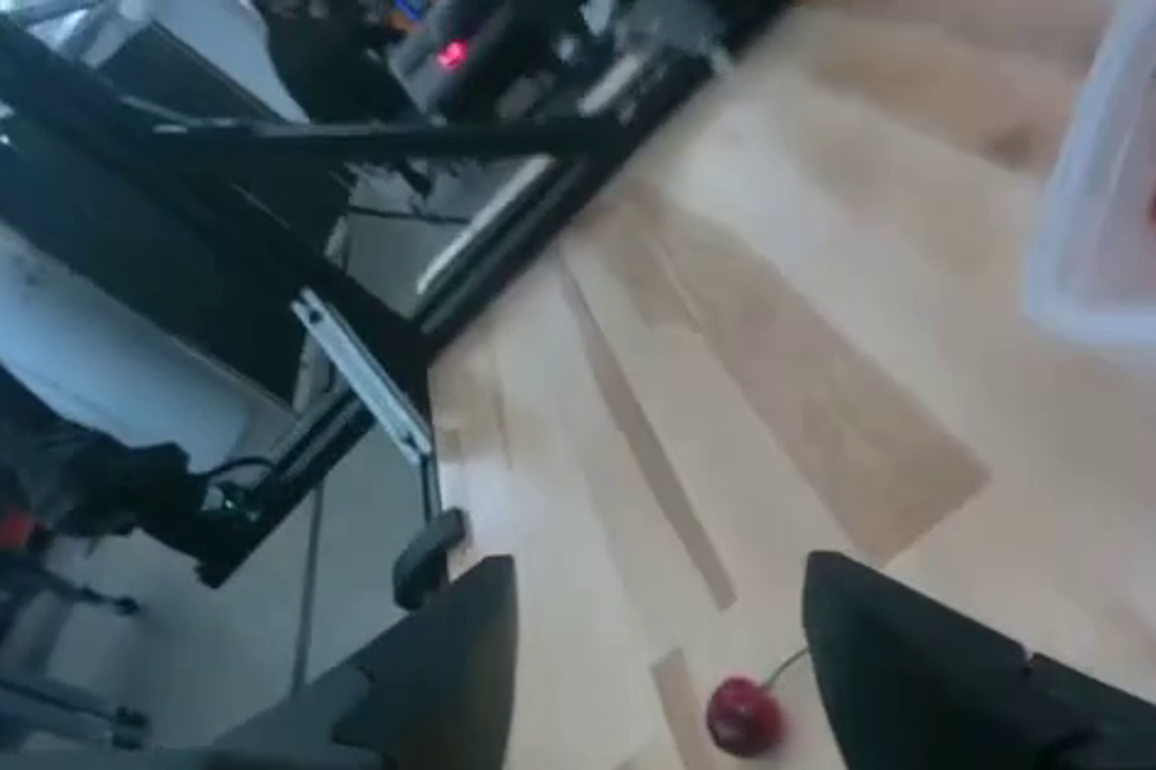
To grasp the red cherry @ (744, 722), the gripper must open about 2.4 cm.
